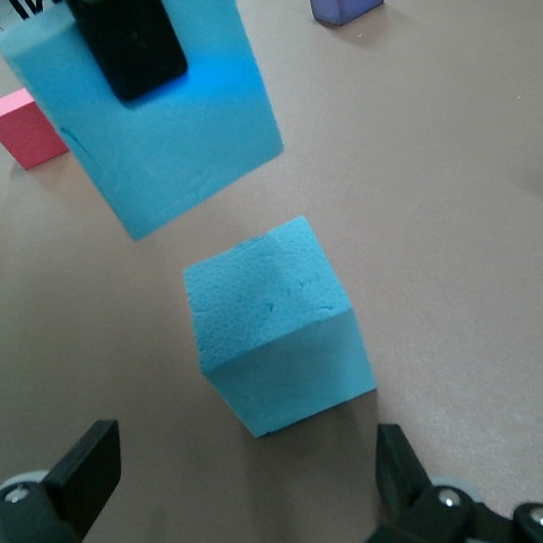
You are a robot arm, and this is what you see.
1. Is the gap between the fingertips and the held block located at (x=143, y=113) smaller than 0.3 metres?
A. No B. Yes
B.
